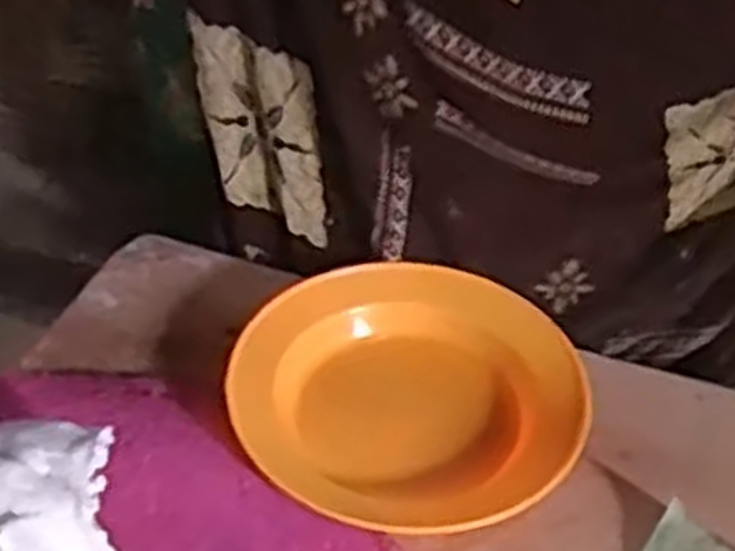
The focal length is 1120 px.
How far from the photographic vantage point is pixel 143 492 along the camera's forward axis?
65.8 cm

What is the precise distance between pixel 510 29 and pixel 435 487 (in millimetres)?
277

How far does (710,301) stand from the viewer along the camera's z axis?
72.7 cm

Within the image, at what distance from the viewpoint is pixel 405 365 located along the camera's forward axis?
72.7cm

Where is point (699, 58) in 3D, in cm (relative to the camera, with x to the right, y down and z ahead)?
(19.2, -12.5, 62.9)

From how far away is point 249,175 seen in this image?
2.590 ft

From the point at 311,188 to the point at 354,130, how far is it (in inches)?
2.51

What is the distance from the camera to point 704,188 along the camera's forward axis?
0.692 metres

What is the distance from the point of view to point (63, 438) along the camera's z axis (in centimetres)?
59.8

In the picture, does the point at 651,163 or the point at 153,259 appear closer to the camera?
the point at 651,163

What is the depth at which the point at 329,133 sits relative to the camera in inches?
29.72

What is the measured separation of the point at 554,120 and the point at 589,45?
5.8 cm

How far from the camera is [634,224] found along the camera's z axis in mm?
713

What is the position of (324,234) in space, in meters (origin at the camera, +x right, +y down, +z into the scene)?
(-0.029, -0.030, 0.805)

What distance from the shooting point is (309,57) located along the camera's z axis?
0.718m

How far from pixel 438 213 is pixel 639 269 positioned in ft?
0.462

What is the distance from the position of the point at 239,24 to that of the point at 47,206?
1.305 feet

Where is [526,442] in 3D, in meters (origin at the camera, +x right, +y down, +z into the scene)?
(0.100, 0.103, 0.692)

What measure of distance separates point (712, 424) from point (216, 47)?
0.412m
